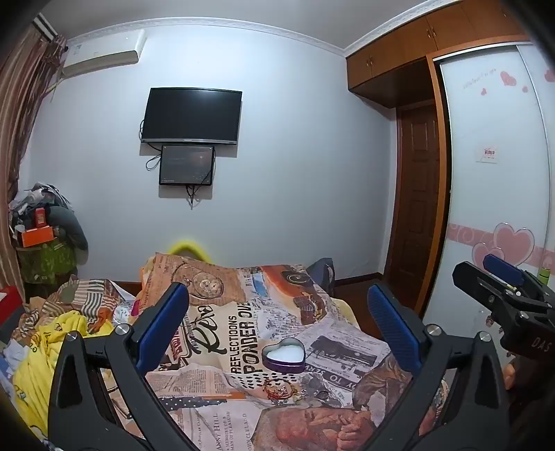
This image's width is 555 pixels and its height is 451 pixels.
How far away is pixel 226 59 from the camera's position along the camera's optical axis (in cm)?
136.8

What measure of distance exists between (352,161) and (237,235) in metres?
1.287

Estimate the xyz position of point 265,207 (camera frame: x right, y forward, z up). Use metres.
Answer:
(-0.102, 1.713, 0.130)

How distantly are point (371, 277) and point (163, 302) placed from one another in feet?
8.463

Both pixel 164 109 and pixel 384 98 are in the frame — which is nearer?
pixel 164 109

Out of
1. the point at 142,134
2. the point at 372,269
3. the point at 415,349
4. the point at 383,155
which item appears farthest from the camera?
the point at 372,269

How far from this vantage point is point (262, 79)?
4.948 ft

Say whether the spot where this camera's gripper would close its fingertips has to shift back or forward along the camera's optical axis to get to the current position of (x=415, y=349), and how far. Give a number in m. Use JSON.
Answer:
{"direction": "back", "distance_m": 0.073}

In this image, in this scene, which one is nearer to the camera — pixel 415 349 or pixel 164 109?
pixel 415 349

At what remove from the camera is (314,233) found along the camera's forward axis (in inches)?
75.52

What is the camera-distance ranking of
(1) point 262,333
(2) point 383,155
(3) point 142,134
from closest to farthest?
(1) point 262,333 → (3) point 142,134 → (2) point 383,155

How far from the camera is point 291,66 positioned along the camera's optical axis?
61.72 inches

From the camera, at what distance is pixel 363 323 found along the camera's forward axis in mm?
1490

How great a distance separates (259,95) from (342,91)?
2.910 feet

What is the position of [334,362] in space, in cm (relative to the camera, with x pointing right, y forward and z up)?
(12.8, 40.3, -31.7)

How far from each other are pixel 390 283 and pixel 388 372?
2095 millimetres

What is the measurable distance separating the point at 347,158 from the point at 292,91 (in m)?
0.815

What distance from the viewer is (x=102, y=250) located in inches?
50.22

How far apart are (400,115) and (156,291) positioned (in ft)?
8.745

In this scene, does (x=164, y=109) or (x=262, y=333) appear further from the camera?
(x=164, y=109)

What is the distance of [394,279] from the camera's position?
6.815 feet

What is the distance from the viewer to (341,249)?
6.791 ft

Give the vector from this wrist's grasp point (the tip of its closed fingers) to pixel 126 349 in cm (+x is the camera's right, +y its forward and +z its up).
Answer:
(-5.4, -7.9, -1.0)

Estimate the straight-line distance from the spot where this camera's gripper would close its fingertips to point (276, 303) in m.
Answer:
0.712

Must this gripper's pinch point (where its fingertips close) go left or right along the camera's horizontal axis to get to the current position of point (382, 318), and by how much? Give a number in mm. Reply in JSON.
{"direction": "right", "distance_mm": 50}

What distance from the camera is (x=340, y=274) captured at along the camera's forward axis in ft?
6.970

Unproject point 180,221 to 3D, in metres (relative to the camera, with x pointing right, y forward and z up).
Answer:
(-0.734, 1.496, 0.020)
